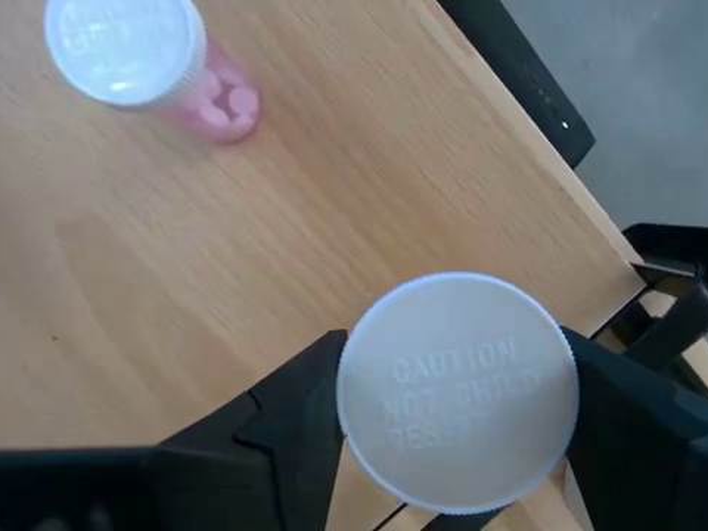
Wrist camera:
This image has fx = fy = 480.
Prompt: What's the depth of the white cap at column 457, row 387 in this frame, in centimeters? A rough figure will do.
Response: 9 cm

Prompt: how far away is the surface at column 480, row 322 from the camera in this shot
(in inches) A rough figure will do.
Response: 3 in

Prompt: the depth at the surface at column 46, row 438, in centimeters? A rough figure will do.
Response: 17 cm

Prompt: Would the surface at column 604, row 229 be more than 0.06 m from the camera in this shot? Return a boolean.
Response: true

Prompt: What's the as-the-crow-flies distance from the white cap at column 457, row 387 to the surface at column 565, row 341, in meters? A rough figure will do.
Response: 0.02 m

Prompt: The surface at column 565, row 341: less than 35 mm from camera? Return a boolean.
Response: false

